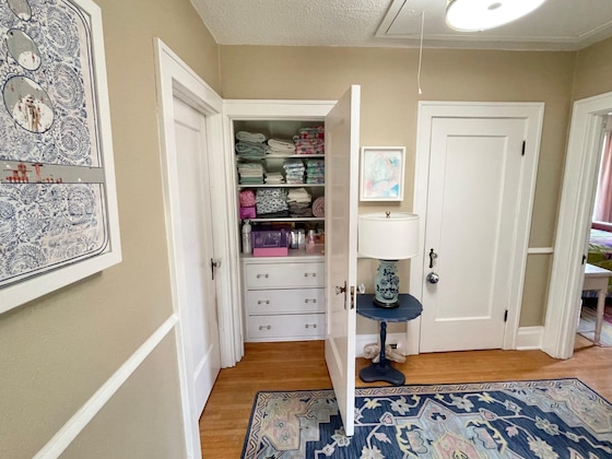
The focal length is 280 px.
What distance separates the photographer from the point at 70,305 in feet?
2.43

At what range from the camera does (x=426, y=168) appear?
204 centimetres

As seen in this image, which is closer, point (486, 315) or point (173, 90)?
point (173, 90)

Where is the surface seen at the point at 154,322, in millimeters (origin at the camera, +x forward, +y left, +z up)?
(1124, 581, -358)

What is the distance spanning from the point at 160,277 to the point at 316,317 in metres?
1.61

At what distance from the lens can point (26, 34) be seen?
0.59 metres

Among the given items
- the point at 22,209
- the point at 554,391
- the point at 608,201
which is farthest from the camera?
the point at 608,201

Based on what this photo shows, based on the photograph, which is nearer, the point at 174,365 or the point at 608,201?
the point at 174,365

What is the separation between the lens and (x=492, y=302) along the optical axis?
2255mm

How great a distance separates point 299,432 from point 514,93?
8.91ft

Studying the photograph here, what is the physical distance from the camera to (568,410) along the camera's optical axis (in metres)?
1.72

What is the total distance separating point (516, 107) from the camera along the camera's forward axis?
6.45 ft

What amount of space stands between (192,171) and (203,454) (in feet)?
5.17

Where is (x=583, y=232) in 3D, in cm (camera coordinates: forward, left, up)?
(199, -207, -2)

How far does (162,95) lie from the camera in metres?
1.12

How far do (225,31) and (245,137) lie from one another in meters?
0.73

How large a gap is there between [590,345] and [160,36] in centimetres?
371

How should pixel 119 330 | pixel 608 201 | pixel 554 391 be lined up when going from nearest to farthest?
pixel 119 330
pixel 554 391
pixel 608 201

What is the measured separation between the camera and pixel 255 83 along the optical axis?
1975 millimetres

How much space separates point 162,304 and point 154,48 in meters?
1.00

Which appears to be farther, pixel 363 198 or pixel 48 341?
pixel 363 198

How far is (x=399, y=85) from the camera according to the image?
1971 mm

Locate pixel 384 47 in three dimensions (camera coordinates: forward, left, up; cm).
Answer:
(193, -56, 130)
